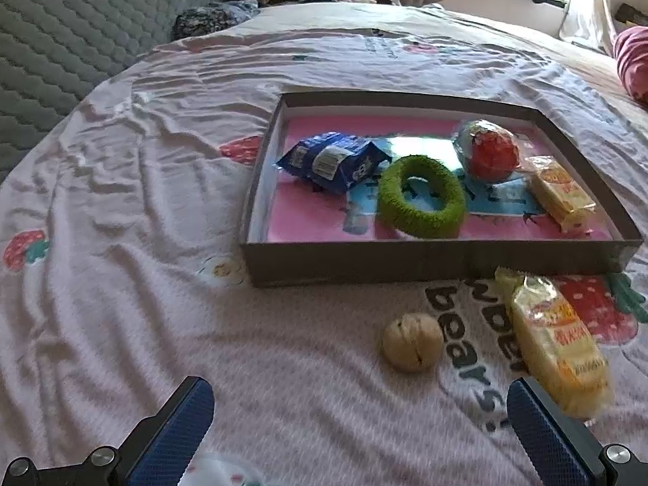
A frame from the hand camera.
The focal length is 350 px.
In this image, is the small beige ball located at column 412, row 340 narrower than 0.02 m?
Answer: no
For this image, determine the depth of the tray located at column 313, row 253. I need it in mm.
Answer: Somewhere near 203 mm.
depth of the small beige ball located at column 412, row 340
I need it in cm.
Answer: Depth: 18.0 cm.
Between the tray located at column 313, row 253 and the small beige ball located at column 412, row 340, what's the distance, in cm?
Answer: ~7.5 cm
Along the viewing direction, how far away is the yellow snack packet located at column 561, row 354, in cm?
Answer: Maybe 15.9 cm.
